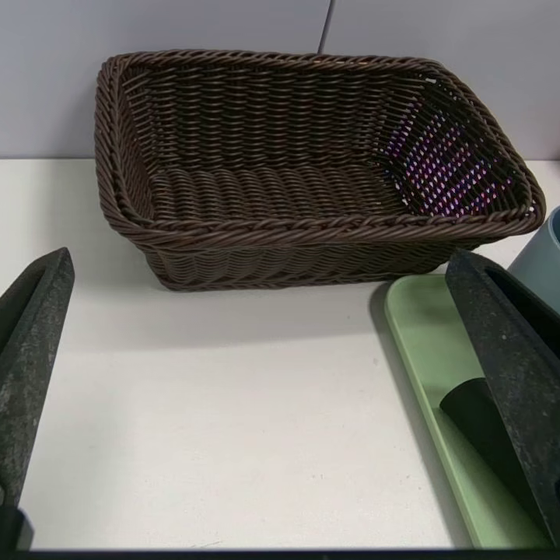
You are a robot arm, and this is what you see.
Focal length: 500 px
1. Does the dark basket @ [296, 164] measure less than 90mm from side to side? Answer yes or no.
No
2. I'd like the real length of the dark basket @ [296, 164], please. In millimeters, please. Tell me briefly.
297mm or so.
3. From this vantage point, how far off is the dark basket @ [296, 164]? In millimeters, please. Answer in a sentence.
The camera is 471mm from the dark basket @ [296, 164].
